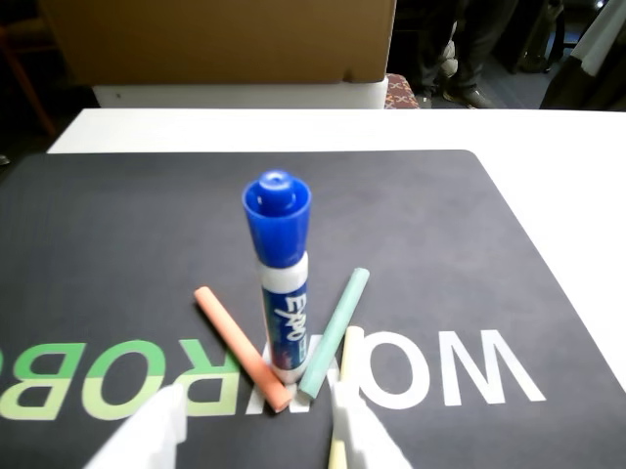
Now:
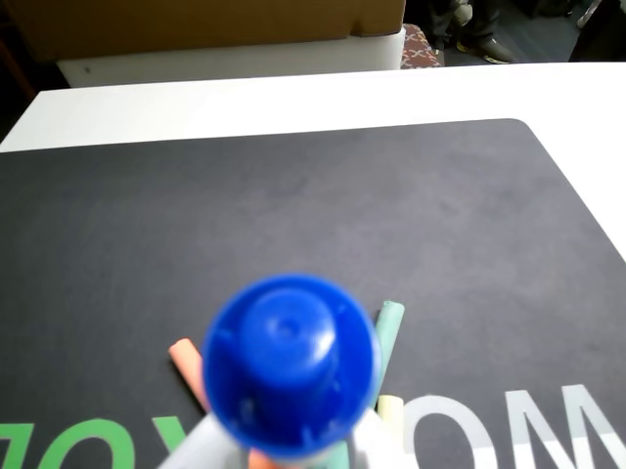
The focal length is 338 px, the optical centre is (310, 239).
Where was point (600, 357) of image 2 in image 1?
[511, 313]
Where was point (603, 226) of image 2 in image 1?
[524, 227]
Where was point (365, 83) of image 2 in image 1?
[351, 117]
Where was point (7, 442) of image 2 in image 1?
[63, 355]
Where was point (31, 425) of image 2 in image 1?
[84, 344]
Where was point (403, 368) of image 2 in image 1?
[366, 314]
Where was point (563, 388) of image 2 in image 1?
[482, 331]
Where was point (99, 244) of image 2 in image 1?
[137, 223]
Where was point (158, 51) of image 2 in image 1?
[182, 83]
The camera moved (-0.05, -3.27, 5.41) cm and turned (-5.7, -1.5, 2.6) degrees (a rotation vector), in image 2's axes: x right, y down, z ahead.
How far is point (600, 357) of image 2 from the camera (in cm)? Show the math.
Same point in image 1: (511, 313)
Lens distortion: small
Corrected for the turn = (511, 313) rotated by (5.7, 1.5, -2.6) degrees = (522, 270)
Shift in y = 270 - 357 = -87 px
Pixels from centre = 270 - 239 = 31 px
Depth = (focal length * move down - pixels from centre * move ahead) / shift = (338 * (-3.27) - 31 * 5.41) / (-87) = (-1105.26 - 167.71) / (-87) = -1272.97 / (-87) = 14.6 cm
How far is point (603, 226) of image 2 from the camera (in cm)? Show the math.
Same point in image 1: (524, 227)
Lens distortion: small
Corrected for the turn = (524, 227) rotated by (5.7, 1.5, -2.6) degrees = (537, 182)
Shift in x = 537 - 603 = -66 px
Pixels from centre = 537 - 310 = 227 px
Depth = (focal length * move right - pixels from centre * move ahead) / shift = (338 * (-0.05) - 227 * 5.41) / (-66) = (-16.9 - 1228.07) / (-66) = -1244.97 / (-66) = 18.9 cm
